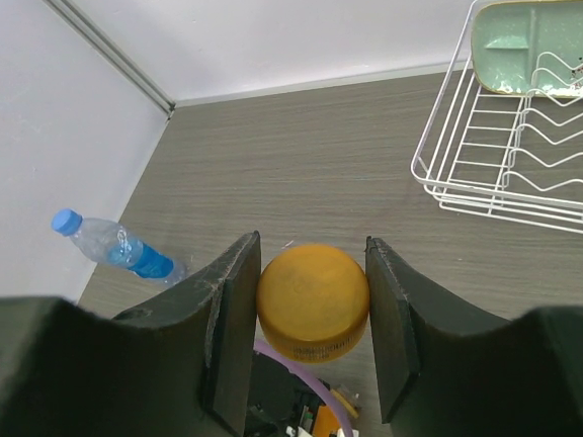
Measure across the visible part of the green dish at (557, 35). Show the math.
True size ≈ 12.6 cm
Endpoints: (557, 0), (557, 97)
Apparent size = 97 - 0 = 97 px
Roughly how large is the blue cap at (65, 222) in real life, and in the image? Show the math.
True size ≈ 3.4 cm
Endpoints: (60, 233), (72, 210)
Apparent size = sqrt((72 - 60)^2 + (233 - 210)^2) = 26 px
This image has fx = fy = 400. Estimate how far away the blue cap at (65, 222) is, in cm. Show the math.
Depth = focal length * true size / apparent size = 400 * 3.4 / 26 = 52.3 cm
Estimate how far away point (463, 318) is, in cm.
7.4
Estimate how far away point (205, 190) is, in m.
0.755
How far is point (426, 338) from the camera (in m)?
0.068
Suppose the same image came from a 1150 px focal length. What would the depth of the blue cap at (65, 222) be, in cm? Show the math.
Depth = focal length * true size / apparent size = 1150 * 3.4 / 26 = 150.4 cm
